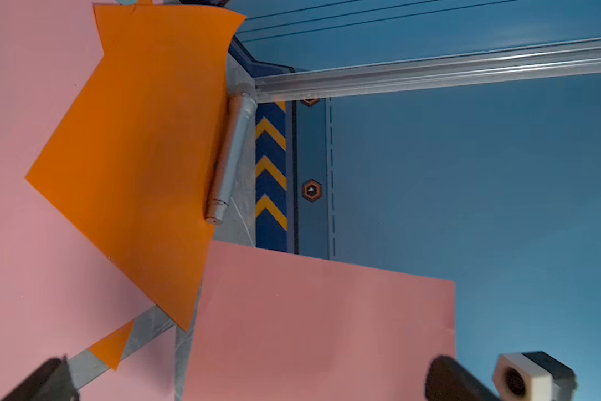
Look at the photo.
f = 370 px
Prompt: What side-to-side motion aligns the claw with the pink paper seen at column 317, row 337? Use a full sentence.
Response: I need to move sideways to line up with the pink paper seen at column 317, row 337, and the move is 5.2 centimeters to the right.

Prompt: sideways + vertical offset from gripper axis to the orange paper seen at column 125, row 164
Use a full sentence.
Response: In the end effector's frame, pointing the fingers straight at the orange paper seen at column 125, row 164 calls for a shift of 12.3 centimeters to the left and 7.4 centimeters down.

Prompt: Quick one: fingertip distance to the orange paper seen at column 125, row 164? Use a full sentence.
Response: The gap between the jaw tips and the orange paper seen at column 125, row 164 is about 30.0 centimeters.

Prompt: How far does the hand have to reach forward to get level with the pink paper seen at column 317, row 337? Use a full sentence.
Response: Looking down the gripper's axis, the fingertips are behind the pink paper seen at column 317, row 337 by 14.9 centimeters.

